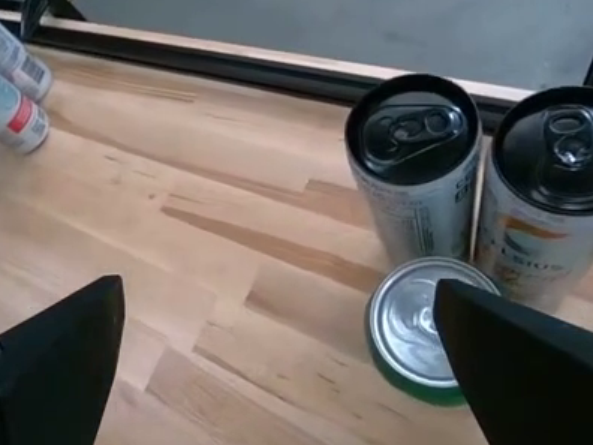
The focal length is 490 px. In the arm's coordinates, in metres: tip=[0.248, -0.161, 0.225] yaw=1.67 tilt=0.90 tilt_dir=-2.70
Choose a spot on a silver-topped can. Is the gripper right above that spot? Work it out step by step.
Silver-topped can: at (408, 352)
Going straight down, the gripper lands at: (378, 373)
Error right in the image ≈ 0.015 m
Error up in the image ≈ 0.006 m
Image right, in the arm's axes = (cos(yaw), sin(yaw)) = (cos(1.67), sin(1.67)) = (-0.099, 0.995)
Image up, in the arm's axes = (-sin(yaw), cos(yaw)) = (-0.995, -0.099)
Move = error right * image right + error up * image up = 0.015 * (-0.099, 0.995) + 0.006 * (-0.995, -0.099) = (-0.007, 0.014) m
New position = tip + move = (0.248, -0.161) + (-0.007, 0.014) = (0.241, -0.147) m
Length of the move = sqrt((-0.007)^2 + 0.014^2) = 0.016 m
Lined up (within 0.02 m)? 0.016 < 0.02, so yes
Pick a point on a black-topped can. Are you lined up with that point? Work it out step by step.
Black-topped can: at (414, 117)
Going straight down, the gripper lands at: (378, 373)
Error right in the image ≈ 0.033 m
Error up in the image ≈ 0.096 m
Image right, in the arm's axes = (cos(yaw), sin(yaw)) = (cos(1.67), sin(1.67)) = (-0.099, 0.995)
Image up, in the arm's axes = (-sin(yaw), cos(yaw)) = (-0.995, -0.099)
Move = error right * image right + error up * image up = 0.033 * (-0.099, 0.995) + 0.096 * (-0.995, -0.099) = (-0.099, 0.023) m
New position = tip + move = (0.248, -0.161) + (-0.099, 0.023) = (0.149, -0.138) m
Length of the move = sqrt((-0.099)^2 + 0.023^2) = 0.102 m
Lined up (within 0.02 m)? 0.102 >= 0.02, so no
